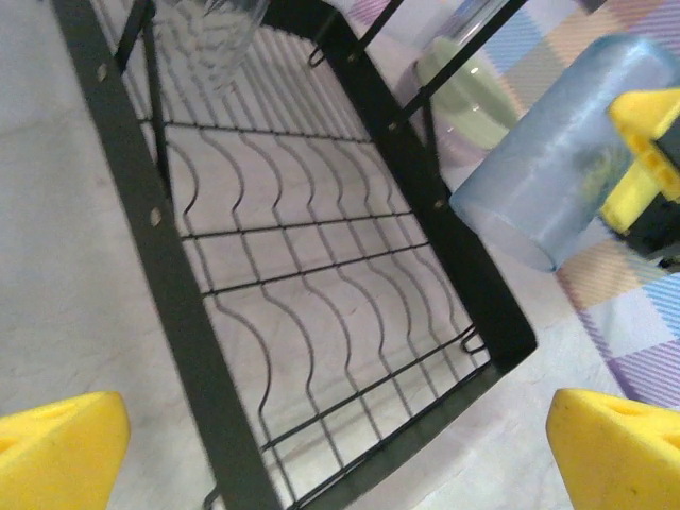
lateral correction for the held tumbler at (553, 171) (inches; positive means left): -5.0
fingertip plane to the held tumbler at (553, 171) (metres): 0.172
